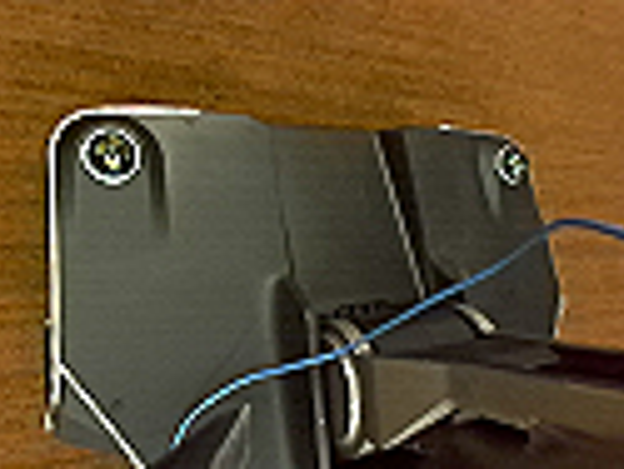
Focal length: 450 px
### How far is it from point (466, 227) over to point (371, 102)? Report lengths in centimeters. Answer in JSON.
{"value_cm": 35.0}

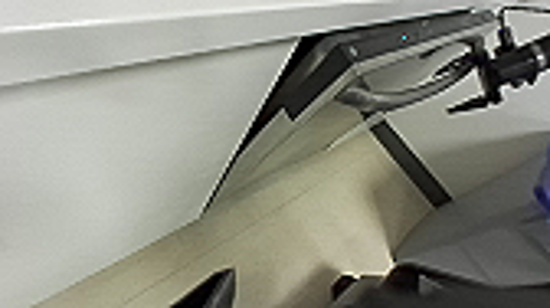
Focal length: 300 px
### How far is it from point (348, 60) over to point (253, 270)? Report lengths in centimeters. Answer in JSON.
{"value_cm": 85.3}

